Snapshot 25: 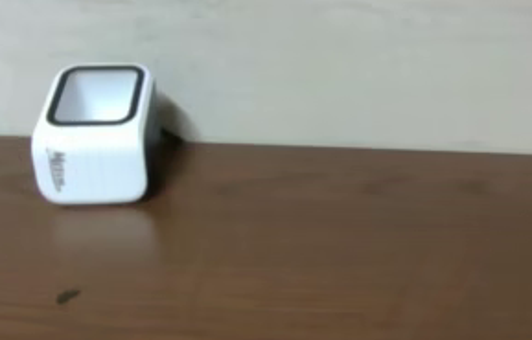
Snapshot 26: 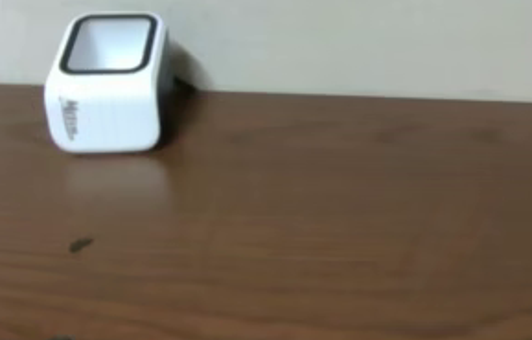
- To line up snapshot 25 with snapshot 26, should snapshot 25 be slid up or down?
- Up.
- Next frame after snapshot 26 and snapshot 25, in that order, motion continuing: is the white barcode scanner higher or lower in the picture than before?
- Lower.
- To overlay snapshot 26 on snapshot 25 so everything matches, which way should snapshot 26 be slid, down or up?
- Down.
